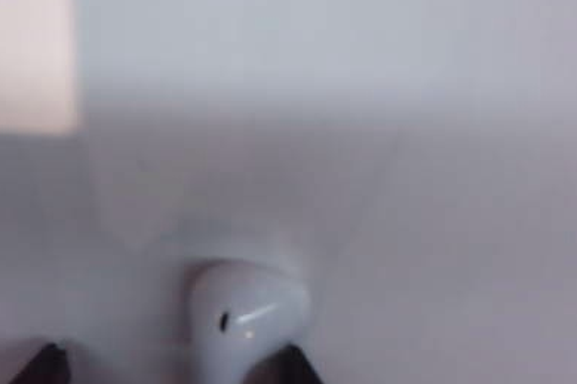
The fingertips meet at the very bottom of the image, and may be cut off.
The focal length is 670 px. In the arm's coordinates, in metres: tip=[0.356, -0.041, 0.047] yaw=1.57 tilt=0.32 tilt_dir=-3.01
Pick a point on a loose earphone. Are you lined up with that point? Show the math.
Loose earphone: at (241, 329)
Going straight down, the gripper lands at: (176, 372)
Error right in the image ≈ 0.010 m
Error up in the image ≈ 0.009 m
Image right, in the arm's axes = (cos(yaw), sin(yaw)) = (cos(1.57), sin(1.57)) = (0.001, 1.000)
Image up, in the arm's axes = (-sin(yaw), cos(yaw)) = (-1.000, 0.001)
Move = error right × image right + error up × image up = 0.010 × (0.001, 1.000) + 0.009 × (-1.000, 0.001) = (-0.009, 0.010) m
Goal = tip + move = (0.356, -0.041) + (-0.009, 0.010) = (0.347, -0.031) m
Distance to move = √((-0.009)² + 0.010²) = 0.013 m
Lined up (within 0.02 m)? 0.013 < 0.02, so yes
